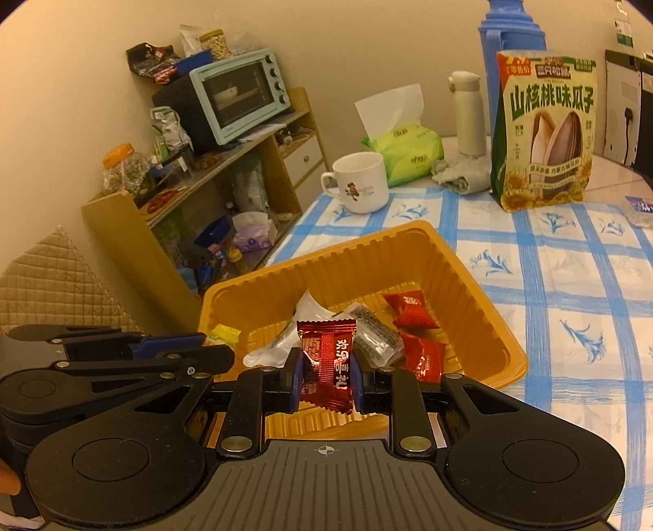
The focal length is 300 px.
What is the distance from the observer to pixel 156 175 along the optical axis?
801 mm

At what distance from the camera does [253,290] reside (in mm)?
348

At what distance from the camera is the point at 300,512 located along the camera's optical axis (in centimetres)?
4.0

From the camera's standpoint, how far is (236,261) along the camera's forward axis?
966 millimetres

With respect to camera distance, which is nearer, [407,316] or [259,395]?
[259,395]

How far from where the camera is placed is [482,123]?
524 mm

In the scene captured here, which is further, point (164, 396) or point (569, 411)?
point (569, 411)

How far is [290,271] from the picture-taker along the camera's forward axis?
13.46 inches

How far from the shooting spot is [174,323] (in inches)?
39.87

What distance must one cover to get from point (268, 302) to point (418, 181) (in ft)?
1.214

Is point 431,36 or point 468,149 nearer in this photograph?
point 468,149

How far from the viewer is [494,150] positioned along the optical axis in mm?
373

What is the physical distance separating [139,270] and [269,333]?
27.78 inches

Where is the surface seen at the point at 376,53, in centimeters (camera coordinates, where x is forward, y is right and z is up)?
(88.8, 18.9, 85.2)

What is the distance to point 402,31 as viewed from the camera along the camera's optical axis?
786 mm

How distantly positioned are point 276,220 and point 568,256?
982 millimetres

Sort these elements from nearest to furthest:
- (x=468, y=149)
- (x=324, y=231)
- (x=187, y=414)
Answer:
1. (x=187, y=414)
2. (x=324, y=231)
3. (x=468, y=149)

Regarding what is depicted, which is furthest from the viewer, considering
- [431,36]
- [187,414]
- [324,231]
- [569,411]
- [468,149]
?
[431,36]

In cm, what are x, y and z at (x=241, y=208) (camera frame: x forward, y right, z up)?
(119.6, -34.5, 30.4)

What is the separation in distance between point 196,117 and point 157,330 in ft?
2.647

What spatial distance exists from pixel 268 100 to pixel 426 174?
2.811 feet

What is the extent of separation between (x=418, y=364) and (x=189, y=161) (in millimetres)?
916

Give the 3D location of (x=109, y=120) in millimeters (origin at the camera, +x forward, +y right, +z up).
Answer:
(766, -773, 579)
